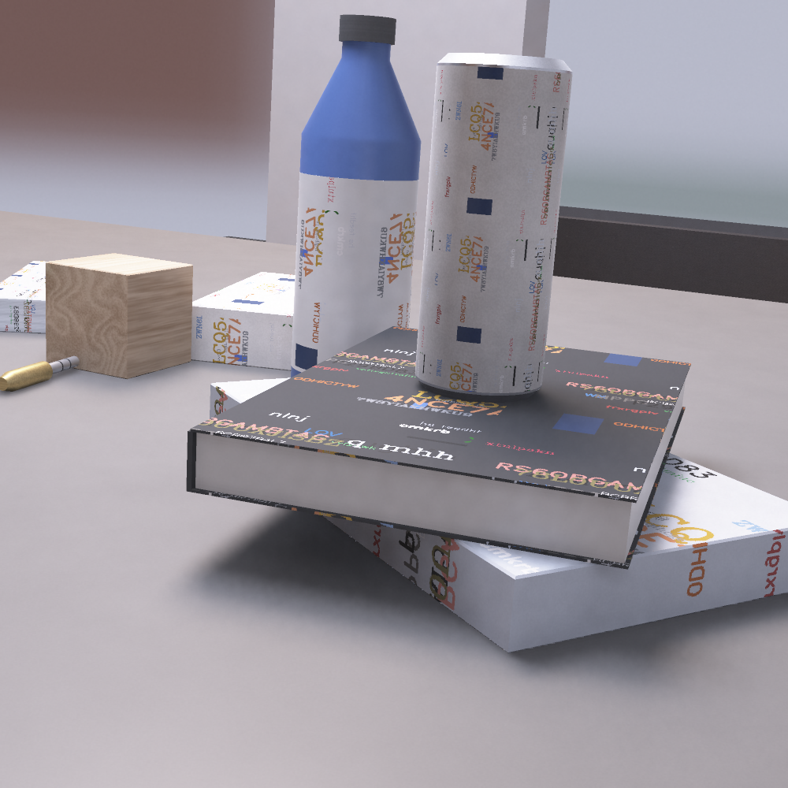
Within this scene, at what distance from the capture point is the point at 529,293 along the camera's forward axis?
0.46 metres

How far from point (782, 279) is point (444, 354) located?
2.27 meters

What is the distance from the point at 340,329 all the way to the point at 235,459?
0.23m

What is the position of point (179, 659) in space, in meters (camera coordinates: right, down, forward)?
(-0.063, 0.078, 0.345)

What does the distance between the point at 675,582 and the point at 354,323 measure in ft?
0.93

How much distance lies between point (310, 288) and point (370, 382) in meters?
0.16

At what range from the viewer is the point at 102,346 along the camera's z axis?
67.0 cm

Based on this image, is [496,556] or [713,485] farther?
[713,485]

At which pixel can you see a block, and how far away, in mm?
(119, 314), 660 mm

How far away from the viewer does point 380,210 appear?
616 millimetres

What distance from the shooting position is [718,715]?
334mm

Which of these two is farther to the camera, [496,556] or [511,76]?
[511,76]

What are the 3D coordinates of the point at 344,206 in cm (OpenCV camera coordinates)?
(-2.6, -9.8, 61.4)

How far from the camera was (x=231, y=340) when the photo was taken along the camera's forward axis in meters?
0.72

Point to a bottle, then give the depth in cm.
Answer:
(355, 201), 61.2 cm

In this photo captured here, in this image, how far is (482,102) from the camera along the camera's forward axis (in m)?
0.44

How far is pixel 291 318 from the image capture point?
27.76 inches

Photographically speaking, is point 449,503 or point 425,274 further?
point 425,274

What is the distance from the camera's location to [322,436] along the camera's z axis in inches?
16.00
